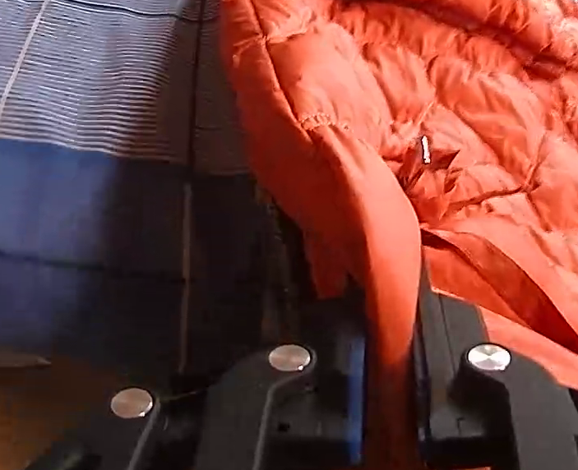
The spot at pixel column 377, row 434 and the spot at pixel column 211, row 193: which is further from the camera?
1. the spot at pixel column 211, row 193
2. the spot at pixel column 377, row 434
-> 1
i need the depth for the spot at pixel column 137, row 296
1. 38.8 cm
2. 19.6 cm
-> 2
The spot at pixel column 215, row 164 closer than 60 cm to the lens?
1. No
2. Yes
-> 2
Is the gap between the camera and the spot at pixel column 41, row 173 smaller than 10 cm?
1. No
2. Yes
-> 1
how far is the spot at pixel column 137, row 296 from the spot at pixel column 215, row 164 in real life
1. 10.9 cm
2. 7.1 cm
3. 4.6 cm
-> 2
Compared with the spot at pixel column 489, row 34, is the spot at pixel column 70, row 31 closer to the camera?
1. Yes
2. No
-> 1
